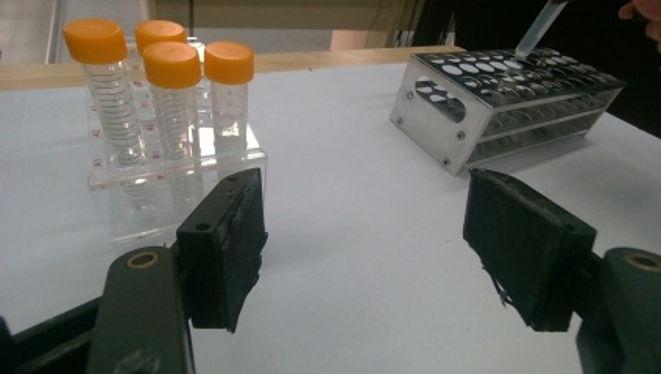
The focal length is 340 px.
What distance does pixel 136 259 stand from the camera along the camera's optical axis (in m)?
0.07

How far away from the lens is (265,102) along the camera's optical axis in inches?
13.91

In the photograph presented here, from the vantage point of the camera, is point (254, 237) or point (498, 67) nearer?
point (254, 237)

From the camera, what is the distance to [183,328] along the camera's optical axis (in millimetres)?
52

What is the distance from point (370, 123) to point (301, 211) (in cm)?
15.2

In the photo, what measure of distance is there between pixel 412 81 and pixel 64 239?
0.30 m

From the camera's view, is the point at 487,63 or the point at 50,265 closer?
the point at 50,265

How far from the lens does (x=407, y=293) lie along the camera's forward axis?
0.693ft

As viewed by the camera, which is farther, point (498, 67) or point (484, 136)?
point (498, 67)

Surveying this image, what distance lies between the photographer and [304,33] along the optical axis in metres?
2.45

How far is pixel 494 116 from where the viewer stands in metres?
0.28

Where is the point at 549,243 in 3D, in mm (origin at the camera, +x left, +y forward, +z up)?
(-46, 71, -12)

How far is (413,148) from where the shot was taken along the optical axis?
33.7 centimetres

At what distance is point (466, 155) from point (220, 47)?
229 millimetres

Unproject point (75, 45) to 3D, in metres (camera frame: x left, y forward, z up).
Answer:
(0.099, 0.131, 0.055)

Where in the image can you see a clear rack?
(180, 167)

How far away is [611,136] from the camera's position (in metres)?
0.44

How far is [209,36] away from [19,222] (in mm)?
2226
